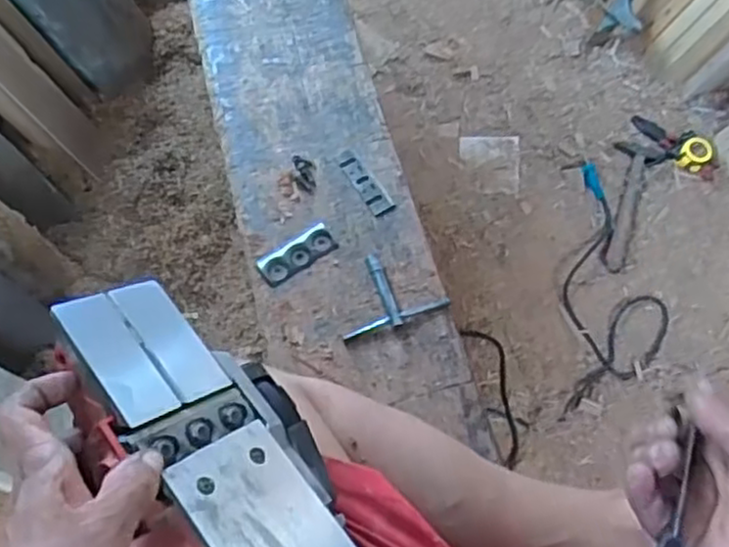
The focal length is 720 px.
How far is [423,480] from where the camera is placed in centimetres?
52.1

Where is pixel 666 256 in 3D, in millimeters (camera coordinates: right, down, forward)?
(563, -32, 1354)

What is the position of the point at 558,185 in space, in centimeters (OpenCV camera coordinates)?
(37.7, -17.2, 140.4)

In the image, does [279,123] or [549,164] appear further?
[549,164]

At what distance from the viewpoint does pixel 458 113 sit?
4.899 feet

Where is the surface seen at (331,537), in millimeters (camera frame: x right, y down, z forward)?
(-19, 149, 409)

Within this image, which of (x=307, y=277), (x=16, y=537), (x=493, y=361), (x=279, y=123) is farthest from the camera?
(x=493, y=361)

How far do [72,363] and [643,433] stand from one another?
331 mm

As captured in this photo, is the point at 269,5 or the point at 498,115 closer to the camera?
the point at 269,5

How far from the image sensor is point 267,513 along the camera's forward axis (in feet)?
1.31

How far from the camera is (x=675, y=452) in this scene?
0.39m

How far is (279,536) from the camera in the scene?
0.39 meters

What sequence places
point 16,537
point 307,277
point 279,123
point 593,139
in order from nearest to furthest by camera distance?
point 16,537 → point 307,277 → point 279,123 → point 593,139

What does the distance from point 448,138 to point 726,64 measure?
1.798 ft

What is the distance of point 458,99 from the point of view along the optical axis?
150.0 cm

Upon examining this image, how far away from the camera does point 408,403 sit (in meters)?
0.64

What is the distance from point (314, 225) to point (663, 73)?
107.9 centimetres

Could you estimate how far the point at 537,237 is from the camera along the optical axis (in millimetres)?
1386

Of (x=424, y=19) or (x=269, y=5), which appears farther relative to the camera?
(x=424, y=19)

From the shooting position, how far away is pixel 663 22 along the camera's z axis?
1.46 m

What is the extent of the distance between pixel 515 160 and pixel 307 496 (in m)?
1.14

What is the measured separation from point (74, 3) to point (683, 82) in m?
1.18

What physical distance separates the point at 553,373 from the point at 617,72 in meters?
0.66
